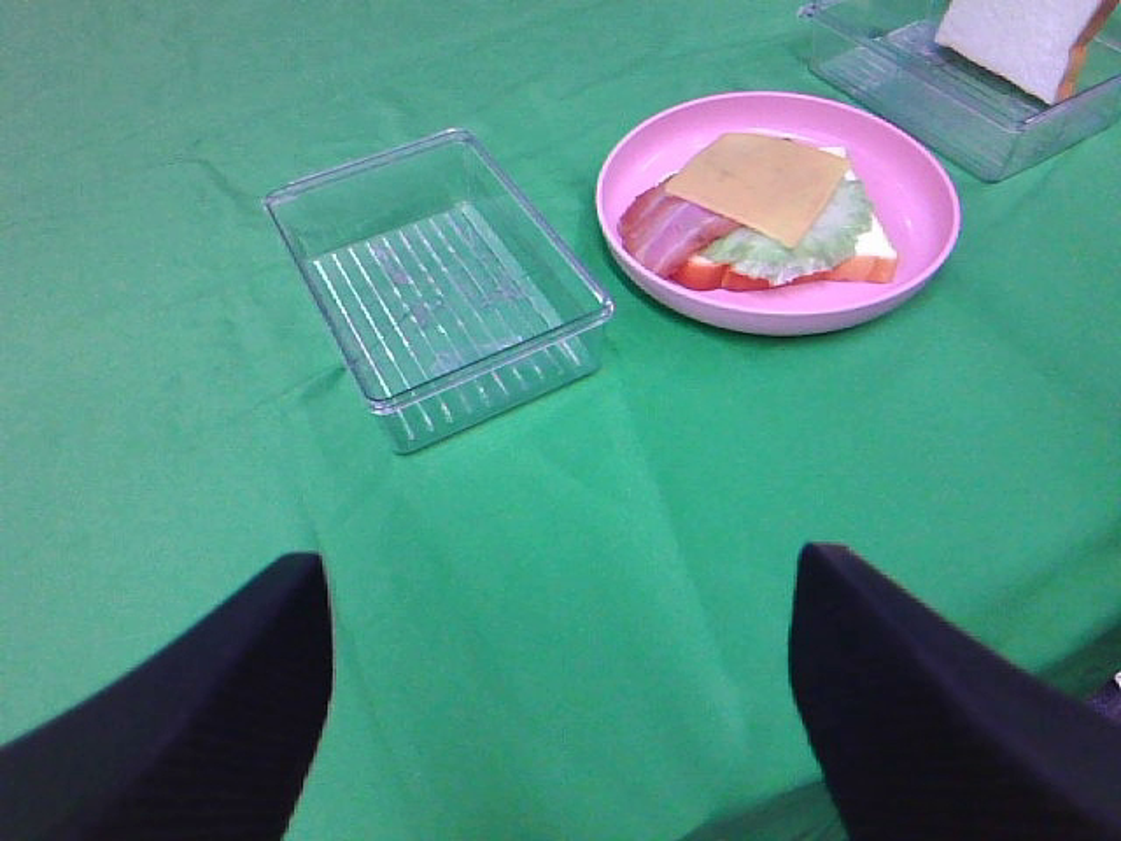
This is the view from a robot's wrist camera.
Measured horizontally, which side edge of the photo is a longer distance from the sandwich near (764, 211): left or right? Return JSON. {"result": "left"}
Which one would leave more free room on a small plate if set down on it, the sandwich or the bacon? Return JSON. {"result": "the bacon"}
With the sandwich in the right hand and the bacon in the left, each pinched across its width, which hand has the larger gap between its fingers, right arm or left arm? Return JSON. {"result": "right arm"}
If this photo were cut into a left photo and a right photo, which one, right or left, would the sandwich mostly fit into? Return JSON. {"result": "right"}
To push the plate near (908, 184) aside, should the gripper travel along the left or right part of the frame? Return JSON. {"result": "right"}
